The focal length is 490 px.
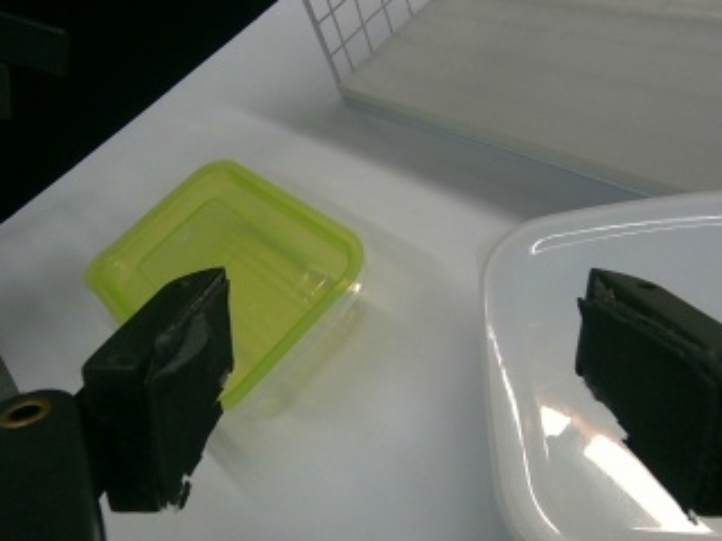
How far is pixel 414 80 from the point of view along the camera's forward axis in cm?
34.9

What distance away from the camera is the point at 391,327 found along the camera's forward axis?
0.26 metres

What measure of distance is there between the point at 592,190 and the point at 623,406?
0.702 feet

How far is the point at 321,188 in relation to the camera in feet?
1.11

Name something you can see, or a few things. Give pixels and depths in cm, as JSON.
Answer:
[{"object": "white lid", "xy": [664, 246], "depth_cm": 16.7}]

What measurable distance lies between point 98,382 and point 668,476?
0.08m

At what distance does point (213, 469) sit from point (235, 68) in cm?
37.3

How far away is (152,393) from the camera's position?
6.6cm

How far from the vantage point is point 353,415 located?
239 millimetres

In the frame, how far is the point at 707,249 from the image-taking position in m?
0.16

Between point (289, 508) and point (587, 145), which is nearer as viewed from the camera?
point (289, 508)

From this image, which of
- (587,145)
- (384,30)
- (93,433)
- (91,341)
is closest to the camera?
(93,433)

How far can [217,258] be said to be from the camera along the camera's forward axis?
10.81 inches

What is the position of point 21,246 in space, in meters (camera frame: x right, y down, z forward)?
(-0.286, -0.020, 0.410)

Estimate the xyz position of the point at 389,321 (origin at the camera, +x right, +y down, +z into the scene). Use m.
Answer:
(0.015, 0.027, 0.263)

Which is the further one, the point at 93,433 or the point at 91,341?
the point at 91,341

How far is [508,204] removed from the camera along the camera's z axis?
28.2cm

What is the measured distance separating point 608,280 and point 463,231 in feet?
0.64
